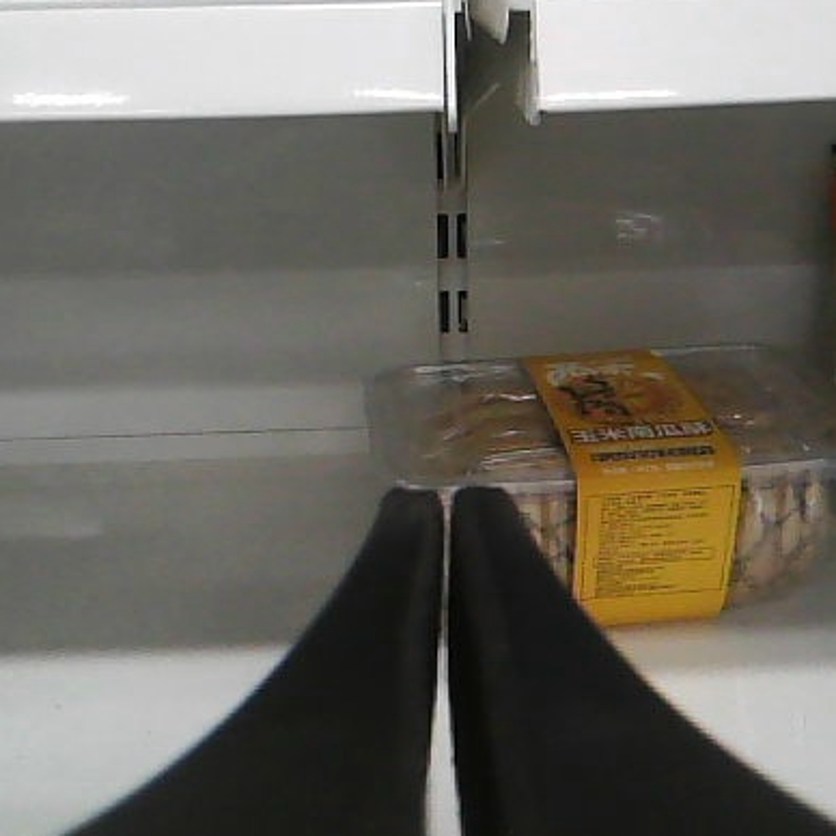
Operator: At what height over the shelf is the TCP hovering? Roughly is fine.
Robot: Approx. 24 centimeters.
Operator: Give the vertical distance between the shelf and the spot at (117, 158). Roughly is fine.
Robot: Approx. 20 centimeters.
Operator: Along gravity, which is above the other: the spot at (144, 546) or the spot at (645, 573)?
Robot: The spot at (645, 573).
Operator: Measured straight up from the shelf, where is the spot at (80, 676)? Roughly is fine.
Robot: Approx. 0 centimeters.
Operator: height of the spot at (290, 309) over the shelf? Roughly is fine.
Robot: Approx. 10 centimeters.
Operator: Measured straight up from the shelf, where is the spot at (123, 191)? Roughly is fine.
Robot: Approx. 18 centimeters.
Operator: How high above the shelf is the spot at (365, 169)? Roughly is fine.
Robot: Approx. 19 centimeters.
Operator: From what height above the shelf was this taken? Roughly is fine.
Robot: Approx. 30 centimeters.
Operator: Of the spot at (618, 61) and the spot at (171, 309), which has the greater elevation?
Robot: The spot at (618, 61).
